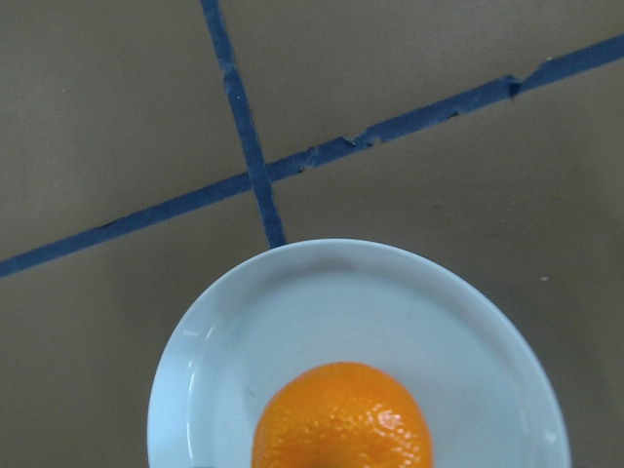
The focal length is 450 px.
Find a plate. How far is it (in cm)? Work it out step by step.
Location: (323, 297)
Edge pixels: (163, 353), (532, 353)
Span in pixels = 532 - 163 = 369 px
Physical span: about 16.7 cm
Distance from the camera = focal length * physical span / span in pixels = 450 * 16.7 / 369 = 20.4 cm
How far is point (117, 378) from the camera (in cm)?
25.1
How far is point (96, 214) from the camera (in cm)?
26.0
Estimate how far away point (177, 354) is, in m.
0.225
